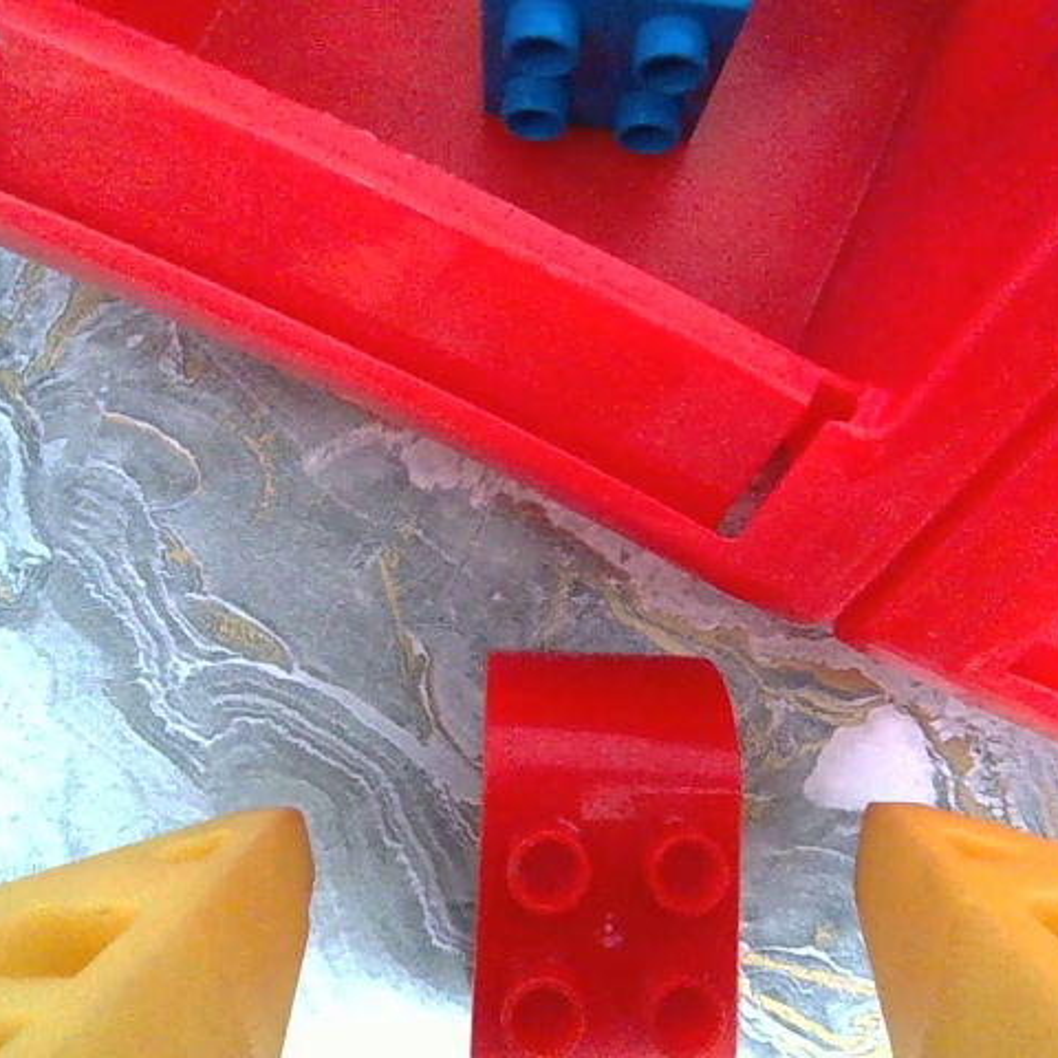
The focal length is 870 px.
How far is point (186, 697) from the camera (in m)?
0.117
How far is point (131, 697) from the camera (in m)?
0.116
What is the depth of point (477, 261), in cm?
8.1
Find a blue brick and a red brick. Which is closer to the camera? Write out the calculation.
Blue brick: at (613, 56), depth ≈ 11.1 cm
Red brick: at (611, 860), depth ≈ 8.6 cm
Depths: 8.6 < 11.1
Closer: red brick
